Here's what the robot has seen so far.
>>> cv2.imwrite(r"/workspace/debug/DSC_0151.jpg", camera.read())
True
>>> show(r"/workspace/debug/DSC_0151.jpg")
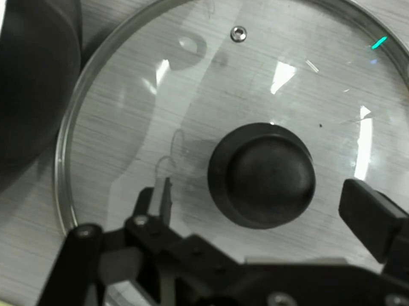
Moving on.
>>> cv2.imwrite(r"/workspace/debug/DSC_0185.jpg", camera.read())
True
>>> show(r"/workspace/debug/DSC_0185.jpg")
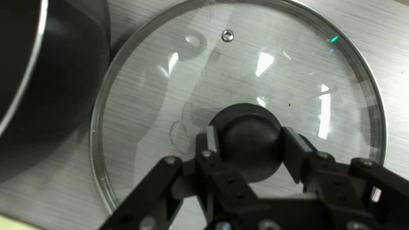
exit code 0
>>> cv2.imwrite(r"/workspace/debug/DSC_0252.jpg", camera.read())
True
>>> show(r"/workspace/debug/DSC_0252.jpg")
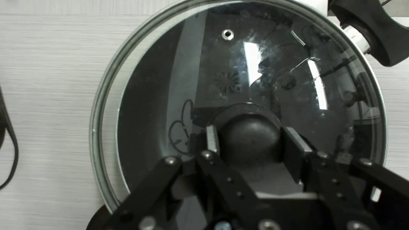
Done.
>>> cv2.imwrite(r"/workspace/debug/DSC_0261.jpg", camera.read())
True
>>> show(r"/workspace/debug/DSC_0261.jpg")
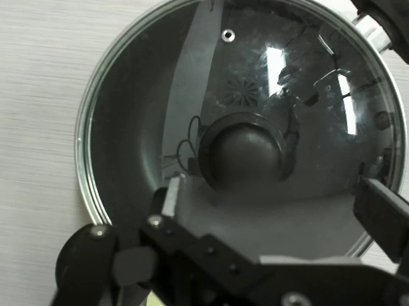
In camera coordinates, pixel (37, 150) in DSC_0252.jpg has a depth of 0.341 m.
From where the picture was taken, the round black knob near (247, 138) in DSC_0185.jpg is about 0.156 m away.
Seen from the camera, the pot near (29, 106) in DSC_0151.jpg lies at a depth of 0.125 m.
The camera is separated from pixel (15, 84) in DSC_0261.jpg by 0.365 m.
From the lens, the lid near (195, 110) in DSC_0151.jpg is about 0.209 m away.
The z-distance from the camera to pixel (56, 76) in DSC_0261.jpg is 0.360 m.
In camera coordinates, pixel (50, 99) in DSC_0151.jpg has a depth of 0.139 m.
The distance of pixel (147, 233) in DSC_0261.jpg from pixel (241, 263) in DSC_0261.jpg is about 0.037 m.
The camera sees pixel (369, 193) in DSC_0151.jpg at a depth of 0.141 m.
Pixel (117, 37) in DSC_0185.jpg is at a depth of 0.209 m.
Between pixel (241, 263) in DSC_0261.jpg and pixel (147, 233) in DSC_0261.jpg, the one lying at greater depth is pixel (147, 233) in DSC_0261.jpg.
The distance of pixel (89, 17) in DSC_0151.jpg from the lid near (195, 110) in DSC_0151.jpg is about 0.095 m.
